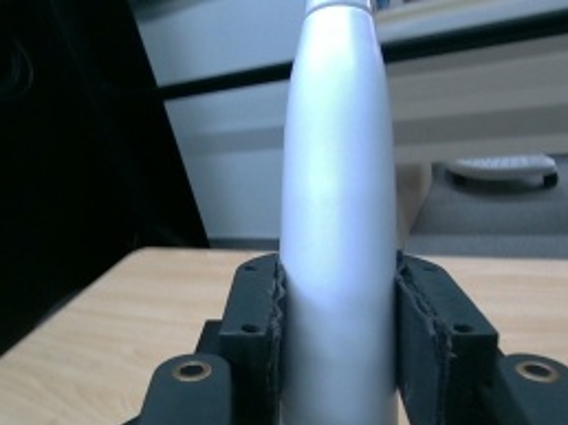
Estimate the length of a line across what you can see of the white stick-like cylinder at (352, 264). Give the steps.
Physical span ≈ 2.2 cm
Edges: (285, 264), (392, 264)
Span in pixels = 392 − 285 = 107 px
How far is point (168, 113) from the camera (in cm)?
154.0
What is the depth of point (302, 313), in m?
0.09
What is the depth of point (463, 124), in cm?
130.9
